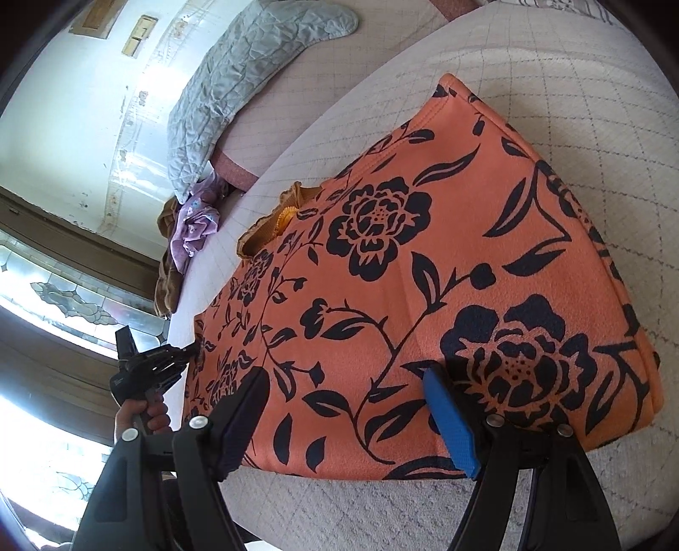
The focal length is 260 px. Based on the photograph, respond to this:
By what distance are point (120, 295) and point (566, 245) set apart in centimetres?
167.6

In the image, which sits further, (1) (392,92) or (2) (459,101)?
(1) (392,92)

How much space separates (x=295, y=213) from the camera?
0.867 ft

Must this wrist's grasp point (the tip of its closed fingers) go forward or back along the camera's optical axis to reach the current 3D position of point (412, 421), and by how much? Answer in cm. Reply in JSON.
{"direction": "back", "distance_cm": 2.6}

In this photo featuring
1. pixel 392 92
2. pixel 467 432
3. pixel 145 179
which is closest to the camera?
pixel 467 432

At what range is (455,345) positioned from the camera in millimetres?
104

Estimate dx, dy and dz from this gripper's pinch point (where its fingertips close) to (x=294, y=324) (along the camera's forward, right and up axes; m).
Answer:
(0.054, -0.036, 0.019)

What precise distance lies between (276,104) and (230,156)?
19.7 cm

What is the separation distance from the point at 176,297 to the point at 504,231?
101.4cm

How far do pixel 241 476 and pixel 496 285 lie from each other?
0.279 meters

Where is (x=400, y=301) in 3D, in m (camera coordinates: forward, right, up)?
(0.130, 0.028, -0.001)

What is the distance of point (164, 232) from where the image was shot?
3.566 feet

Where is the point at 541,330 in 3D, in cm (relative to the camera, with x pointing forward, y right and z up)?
(7.8, 7.5, -1.2)

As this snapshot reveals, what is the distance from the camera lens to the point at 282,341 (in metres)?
0.185

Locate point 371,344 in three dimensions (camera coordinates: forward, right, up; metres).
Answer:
(0.133, 0.014, -0.023)

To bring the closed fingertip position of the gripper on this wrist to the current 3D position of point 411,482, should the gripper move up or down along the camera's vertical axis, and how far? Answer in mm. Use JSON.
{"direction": "down", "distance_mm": 59}

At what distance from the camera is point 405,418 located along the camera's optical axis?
0.107 m

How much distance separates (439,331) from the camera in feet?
0.362

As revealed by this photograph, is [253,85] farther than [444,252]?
Yes

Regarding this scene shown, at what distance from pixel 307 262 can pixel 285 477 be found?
172 millimetres

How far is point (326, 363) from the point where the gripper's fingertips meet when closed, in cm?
2.2

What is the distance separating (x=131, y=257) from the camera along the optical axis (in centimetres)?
114.8

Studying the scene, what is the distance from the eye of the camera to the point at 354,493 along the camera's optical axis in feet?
0.413

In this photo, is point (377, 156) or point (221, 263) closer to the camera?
point (377, 156)

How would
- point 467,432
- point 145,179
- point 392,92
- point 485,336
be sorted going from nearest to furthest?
1. point 467,432
2. point 485,336
3. point 392,92
4. point 145,179

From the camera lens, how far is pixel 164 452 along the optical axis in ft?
0.192

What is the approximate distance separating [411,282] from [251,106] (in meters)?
0.585
